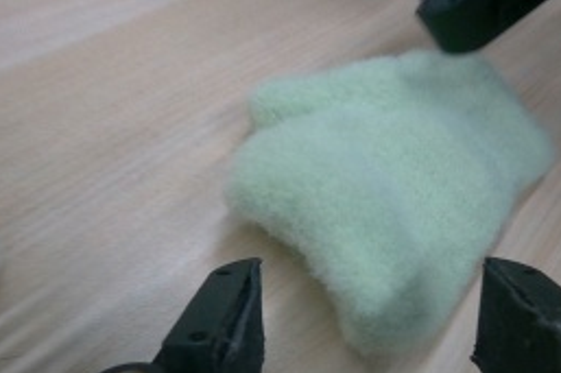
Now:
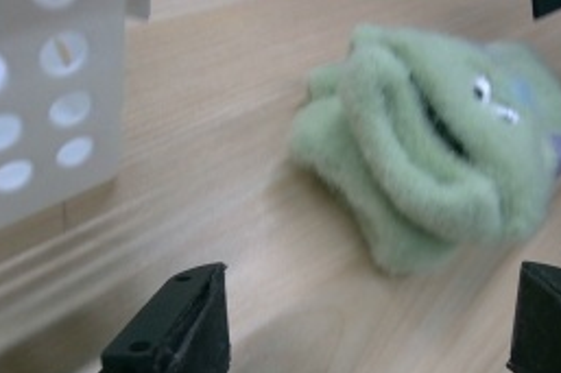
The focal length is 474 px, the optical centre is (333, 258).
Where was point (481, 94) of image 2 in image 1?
moved
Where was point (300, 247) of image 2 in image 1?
hidden
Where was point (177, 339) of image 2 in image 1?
on the gripper
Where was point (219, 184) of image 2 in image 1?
[141, 257]
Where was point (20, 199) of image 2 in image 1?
out of view
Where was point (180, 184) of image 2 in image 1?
[89, 266]
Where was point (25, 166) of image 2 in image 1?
out of view
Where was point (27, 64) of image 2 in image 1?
out of view
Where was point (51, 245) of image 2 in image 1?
out of view
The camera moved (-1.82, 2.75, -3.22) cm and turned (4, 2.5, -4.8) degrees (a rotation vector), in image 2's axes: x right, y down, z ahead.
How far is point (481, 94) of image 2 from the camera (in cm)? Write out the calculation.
In image 1: it moved, so can't triangulate
Depth ~ 13.5 cm
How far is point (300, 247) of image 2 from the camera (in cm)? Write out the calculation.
In image 1: hidden, so can't triangulate
Depth ~ 15.1 cm
